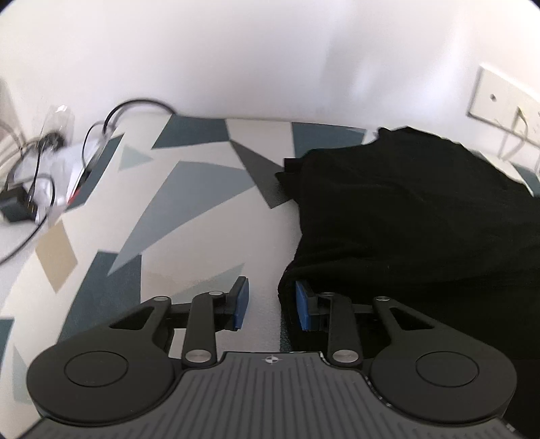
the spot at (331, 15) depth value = 231 millimetres
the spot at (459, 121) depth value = 302 millimetres
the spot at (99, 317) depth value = 154 millimetres
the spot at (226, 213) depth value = 231 millimetres
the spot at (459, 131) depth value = 315 millimetres
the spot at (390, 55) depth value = 258 millimetres
